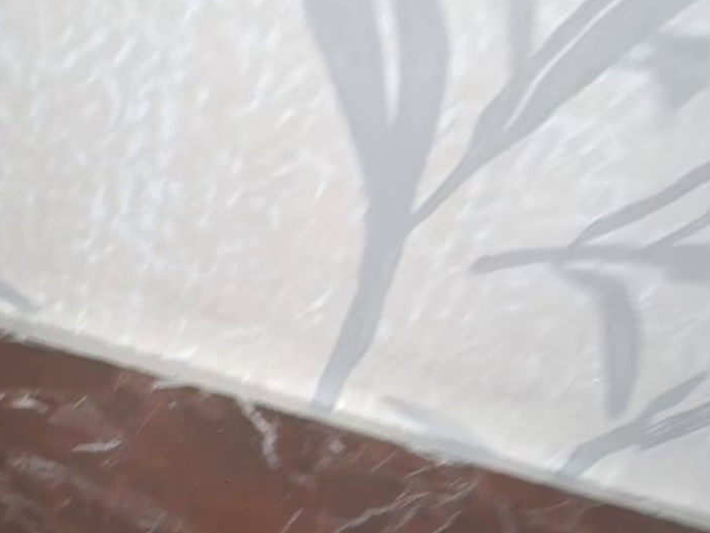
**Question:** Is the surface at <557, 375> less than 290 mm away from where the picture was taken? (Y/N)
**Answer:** N.

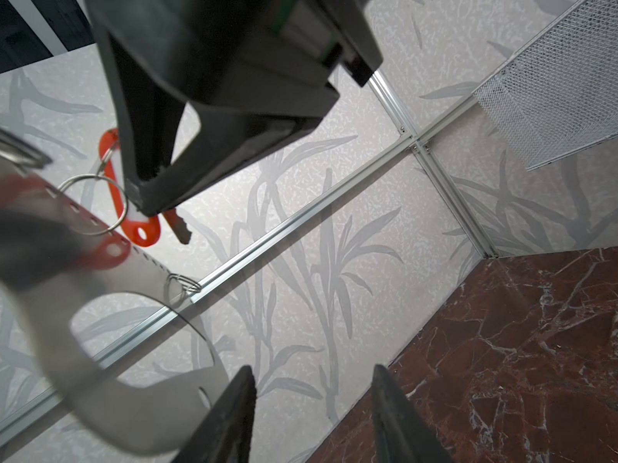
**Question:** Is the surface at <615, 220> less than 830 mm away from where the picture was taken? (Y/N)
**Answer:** Y.

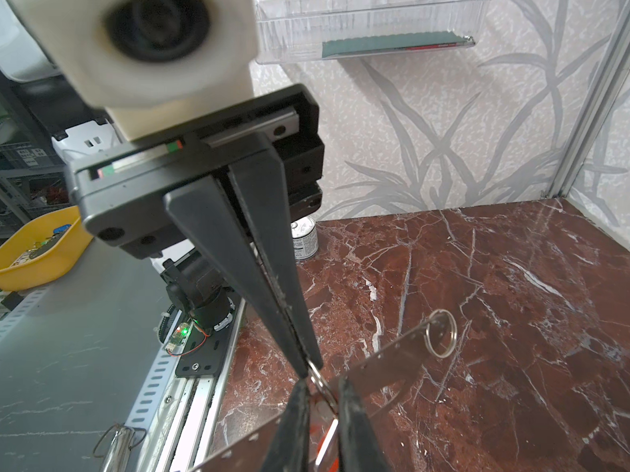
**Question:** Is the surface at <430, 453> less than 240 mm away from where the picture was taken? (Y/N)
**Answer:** N.

